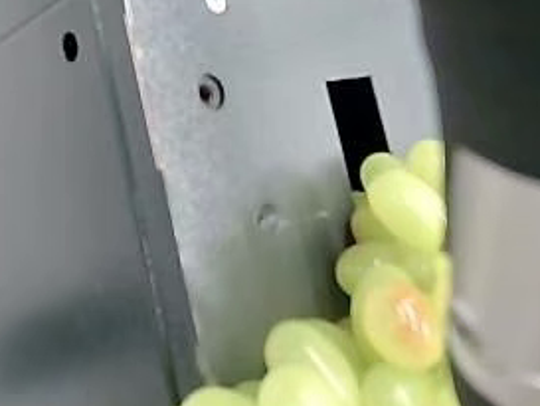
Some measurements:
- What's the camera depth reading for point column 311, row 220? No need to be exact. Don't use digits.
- twenty-three centimetres
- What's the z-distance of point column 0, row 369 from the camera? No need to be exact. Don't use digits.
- twenty-nine centimetres
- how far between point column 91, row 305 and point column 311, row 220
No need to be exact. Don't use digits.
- nine centimetres
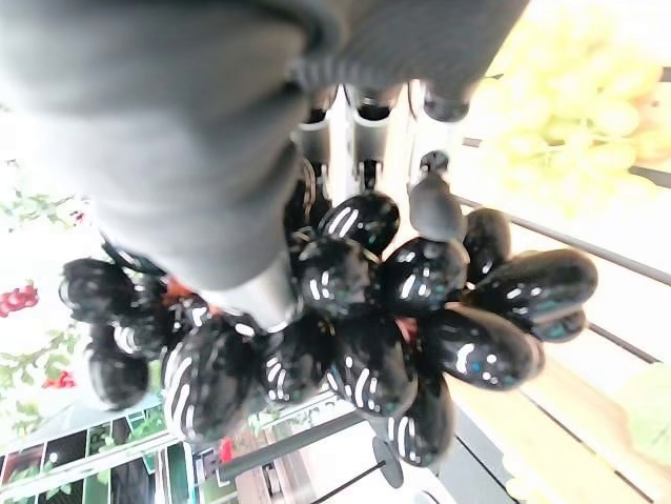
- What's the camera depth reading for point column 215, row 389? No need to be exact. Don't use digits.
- seven centimetres
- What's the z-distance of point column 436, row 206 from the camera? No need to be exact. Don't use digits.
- eight centimetres
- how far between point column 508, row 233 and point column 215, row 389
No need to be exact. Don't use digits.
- nine centimetres
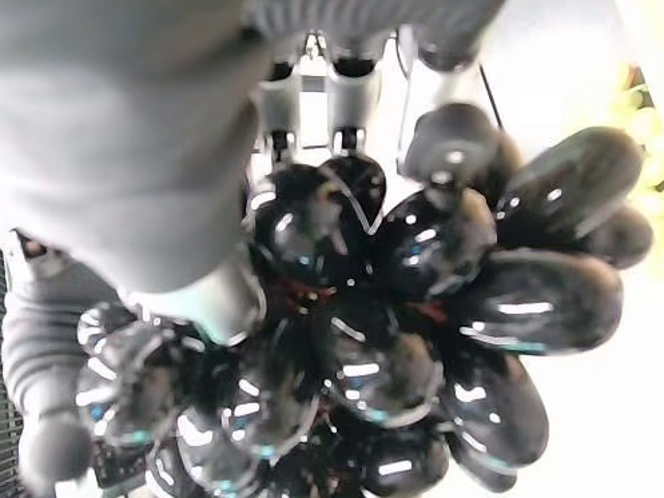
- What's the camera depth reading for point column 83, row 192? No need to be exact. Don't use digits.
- five centimetres
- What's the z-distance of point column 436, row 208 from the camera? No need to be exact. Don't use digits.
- nine centimetres
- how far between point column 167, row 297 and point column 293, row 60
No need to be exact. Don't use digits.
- eight centimetres
